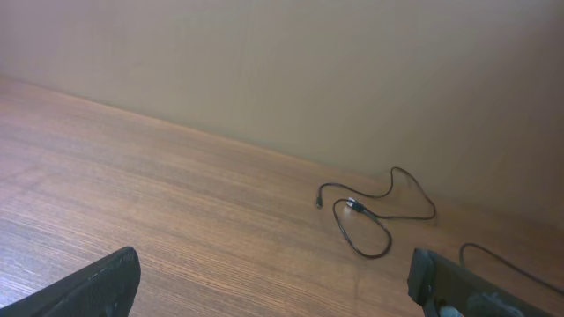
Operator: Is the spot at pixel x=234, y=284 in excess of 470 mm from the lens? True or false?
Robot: false
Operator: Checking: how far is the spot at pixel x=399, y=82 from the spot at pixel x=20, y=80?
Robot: 908 mm
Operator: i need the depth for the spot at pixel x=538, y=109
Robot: 535 mm
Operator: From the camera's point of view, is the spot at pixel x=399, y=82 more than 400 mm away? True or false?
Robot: true
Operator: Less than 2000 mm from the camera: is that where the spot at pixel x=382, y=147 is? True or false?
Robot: true
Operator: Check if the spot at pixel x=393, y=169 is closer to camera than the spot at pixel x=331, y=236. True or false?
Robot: false
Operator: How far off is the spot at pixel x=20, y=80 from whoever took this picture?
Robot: 718 mm
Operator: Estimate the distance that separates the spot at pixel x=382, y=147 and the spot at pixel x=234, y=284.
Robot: 441 mm
